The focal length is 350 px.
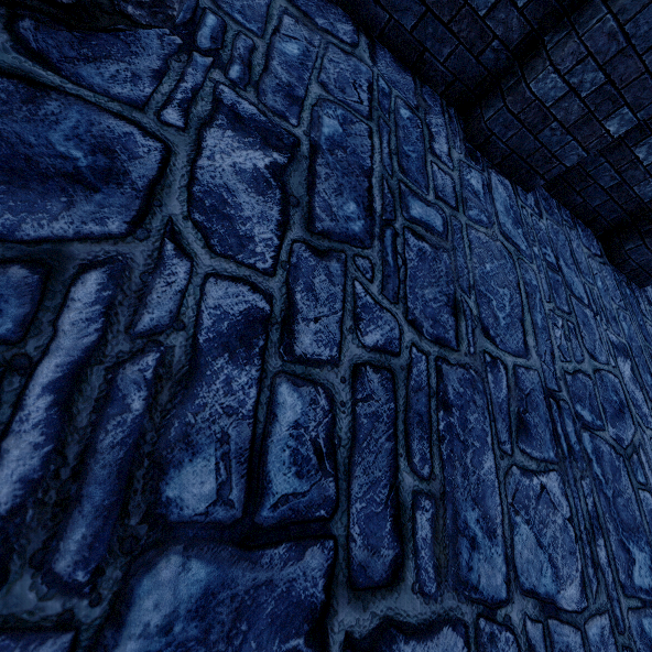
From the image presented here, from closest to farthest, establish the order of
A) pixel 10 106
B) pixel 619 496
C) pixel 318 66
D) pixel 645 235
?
pixel 10 106
pixel 318 66
pixel 619 496
pixel 645 235

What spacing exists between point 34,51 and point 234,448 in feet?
4.81

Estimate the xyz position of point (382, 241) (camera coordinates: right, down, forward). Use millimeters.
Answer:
(305, -453, 1881)

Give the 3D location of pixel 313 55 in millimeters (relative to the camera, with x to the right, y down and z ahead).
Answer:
(-77, -1675, 2166)

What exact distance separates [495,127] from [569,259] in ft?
5.15

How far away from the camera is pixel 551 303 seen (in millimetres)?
2869

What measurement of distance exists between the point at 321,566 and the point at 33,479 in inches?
32.1

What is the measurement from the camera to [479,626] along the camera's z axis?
4.43 feet

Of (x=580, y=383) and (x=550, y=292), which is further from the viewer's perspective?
(x=550, y=292)

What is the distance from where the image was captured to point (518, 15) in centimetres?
259

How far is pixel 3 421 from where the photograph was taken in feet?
2.70

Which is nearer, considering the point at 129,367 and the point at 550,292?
the point at 129,367

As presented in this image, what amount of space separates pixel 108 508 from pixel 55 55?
4.83ft

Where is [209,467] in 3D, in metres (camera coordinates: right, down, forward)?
(-0.34, 0.41, 1.03)

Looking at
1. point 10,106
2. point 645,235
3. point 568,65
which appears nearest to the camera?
point 10,106

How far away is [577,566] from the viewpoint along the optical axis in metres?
1.82

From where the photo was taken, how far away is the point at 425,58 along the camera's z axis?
2.89 m

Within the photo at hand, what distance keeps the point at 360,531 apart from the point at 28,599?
0.89 meters

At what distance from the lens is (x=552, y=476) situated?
1.99 metres

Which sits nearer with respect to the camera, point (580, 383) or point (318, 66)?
point (318, 66)

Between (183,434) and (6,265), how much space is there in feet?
2.10

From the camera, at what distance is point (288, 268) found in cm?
145

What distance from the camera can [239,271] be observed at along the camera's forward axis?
1.32m
